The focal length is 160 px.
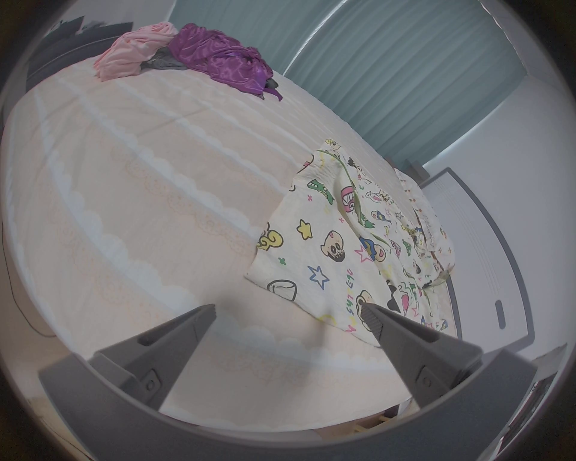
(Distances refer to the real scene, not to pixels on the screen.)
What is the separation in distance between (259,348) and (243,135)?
0.250 m

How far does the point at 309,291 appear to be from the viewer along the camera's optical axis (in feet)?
0.419

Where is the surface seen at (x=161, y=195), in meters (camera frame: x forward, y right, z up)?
(0.102, -0.101, 0.028)

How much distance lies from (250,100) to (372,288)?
433 millimetres

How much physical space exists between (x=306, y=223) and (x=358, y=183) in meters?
0.255

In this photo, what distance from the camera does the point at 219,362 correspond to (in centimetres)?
7.3

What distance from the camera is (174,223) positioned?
10.0 centimetres

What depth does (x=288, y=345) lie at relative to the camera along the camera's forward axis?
0.099 m

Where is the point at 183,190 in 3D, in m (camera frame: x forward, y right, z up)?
(0.115, -0.088, 0.034)

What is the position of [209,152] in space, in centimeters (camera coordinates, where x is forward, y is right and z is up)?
(15.1, -8.6, 8.7)

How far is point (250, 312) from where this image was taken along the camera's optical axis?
9.8 cm

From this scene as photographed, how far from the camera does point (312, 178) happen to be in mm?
210

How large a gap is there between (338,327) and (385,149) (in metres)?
1.790

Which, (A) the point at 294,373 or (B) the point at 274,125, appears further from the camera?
(B) the point at 274,125

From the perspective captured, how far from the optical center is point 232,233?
12.0 centimetres

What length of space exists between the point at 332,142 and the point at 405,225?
32.2cm

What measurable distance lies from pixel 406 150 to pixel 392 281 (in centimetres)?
176.3

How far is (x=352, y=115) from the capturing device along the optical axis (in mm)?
1154

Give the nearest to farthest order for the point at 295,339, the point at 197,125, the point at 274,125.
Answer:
the point at 295,339 < the point at 197,125 < the point at 274,125

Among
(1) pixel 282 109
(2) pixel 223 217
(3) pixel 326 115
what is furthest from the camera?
(3) pixel 326 115

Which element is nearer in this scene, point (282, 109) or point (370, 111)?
point (282, 109)

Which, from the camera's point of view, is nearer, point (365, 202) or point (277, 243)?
point (277, 243)

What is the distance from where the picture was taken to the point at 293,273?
0.128 meters
